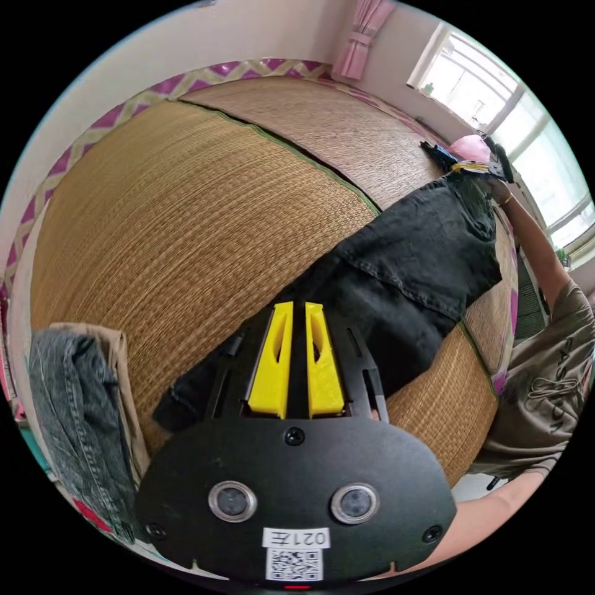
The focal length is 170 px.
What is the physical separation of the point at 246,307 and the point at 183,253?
15.7cm

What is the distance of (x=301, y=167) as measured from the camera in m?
0.352

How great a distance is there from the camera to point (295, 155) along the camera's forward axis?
364 millimetres

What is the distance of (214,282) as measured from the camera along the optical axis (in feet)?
0.837

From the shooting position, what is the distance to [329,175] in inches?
14.10

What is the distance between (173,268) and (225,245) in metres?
0.101

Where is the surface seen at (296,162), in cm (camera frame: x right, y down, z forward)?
(-0.9, -35.4, 35.6)

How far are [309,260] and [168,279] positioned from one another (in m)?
0.245

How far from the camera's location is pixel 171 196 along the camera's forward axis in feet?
0.921

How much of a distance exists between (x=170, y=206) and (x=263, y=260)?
0.259 metres

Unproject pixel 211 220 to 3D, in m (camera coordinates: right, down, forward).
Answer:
(-0.166, -0.153, 0.279)

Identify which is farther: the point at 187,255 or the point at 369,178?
the point at 369,178

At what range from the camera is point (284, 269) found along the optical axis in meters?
0.275

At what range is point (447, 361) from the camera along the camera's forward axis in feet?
0.928

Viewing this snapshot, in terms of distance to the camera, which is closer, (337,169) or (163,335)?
(163,335)

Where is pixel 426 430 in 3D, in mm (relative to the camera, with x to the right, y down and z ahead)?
(260, 263, 241)

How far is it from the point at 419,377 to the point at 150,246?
0.572m

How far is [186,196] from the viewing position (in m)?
0.285

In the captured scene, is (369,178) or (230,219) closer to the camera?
(230,219)

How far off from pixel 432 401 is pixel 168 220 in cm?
65.1

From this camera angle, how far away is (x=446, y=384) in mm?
271
